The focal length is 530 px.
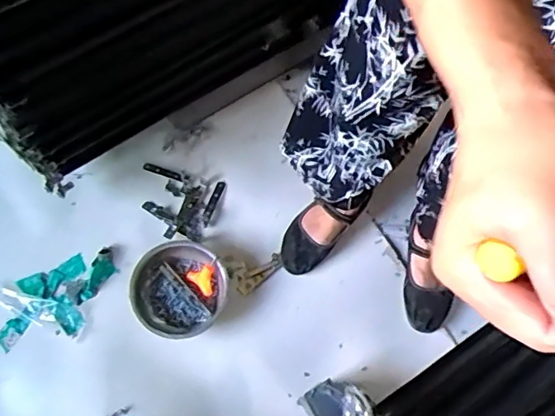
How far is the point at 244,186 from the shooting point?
117.2 cm

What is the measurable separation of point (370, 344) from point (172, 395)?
15.06 inches

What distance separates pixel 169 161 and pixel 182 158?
3.6 centimetres

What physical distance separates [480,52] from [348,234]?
0.90 m

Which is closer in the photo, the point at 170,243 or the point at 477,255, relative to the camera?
the point at 477,255

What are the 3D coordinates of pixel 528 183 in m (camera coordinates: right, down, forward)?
(0.087, -0.008, 0.189)

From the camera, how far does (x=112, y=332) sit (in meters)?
1.00

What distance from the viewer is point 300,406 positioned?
969mm

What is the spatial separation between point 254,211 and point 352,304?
291 millimetres

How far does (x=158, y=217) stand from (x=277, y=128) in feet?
1.15

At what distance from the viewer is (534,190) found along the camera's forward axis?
187mm

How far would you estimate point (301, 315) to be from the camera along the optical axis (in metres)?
1.03

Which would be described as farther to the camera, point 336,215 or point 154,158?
point 154,158

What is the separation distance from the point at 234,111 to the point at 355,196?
1.296 ft

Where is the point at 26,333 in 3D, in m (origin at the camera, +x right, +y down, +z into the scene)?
(-0.477, 0.238, 0.993)

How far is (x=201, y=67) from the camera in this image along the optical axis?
106.0 cm

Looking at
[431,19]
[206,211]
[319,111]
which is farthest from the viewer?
[206,211]

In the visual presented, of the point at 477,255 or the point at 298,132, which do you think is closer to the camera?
the point at 477,255

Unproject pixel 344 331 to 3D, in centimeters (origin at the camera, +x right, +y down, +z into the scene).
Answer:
(12.9, 23.8, 103.3)

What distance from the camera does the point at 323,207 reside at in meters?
1.07

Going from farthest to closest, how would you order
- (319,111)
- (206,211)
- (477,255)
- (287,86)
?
1. (287,86)
2. (206,211)
3. (319,111)
4. (477,255)

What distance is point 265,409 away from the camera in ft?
3.16

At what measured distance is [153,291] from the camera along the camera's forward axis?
1036 millimetres
